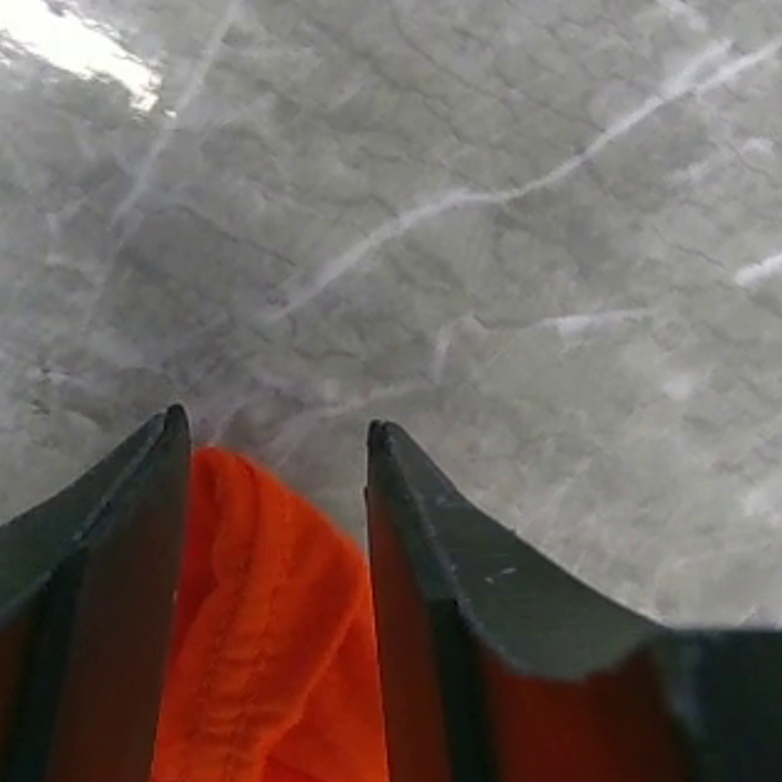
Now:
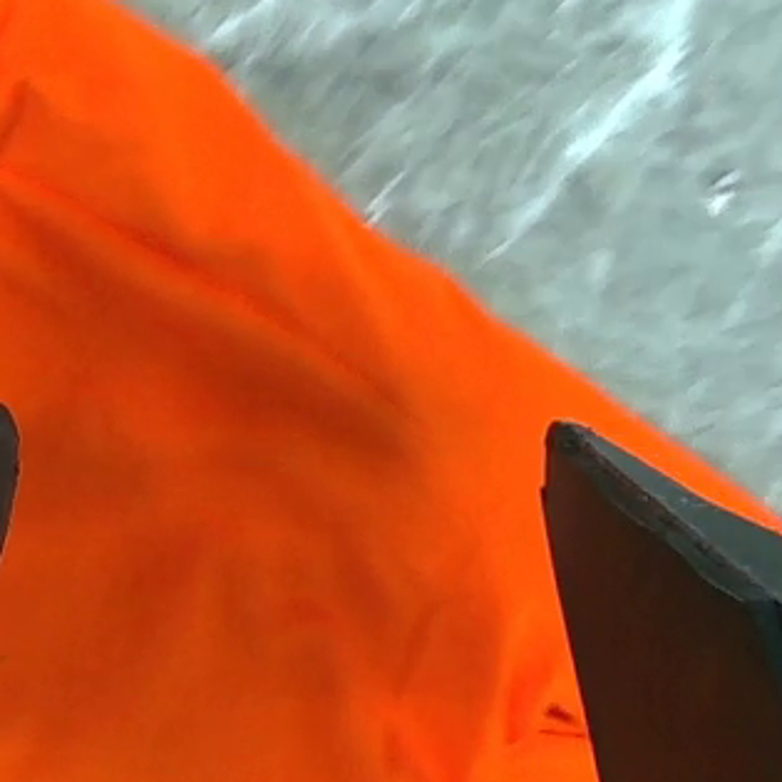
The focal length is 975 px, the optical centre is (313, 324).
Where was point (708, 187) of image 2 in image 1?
out of view
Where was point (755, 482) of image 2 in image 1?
out of view
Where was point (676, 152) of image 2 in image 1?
out of view
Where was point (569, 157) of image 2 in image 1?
out of view
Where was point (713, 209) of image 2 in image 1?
out of view
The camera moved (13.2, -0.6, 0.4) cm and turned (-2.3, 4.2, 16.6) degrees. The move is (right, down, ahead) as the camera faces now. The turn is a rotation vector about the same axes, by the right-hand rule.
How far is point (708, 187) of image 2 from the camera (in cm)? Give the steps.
Match in image 1: out of view, so can't triangulate
Depth: about 28.3 cm
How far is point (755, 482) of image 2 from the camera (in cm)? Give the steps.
Match in image 1: out of view, so can't triangulate
Depth: about 30.5 cm
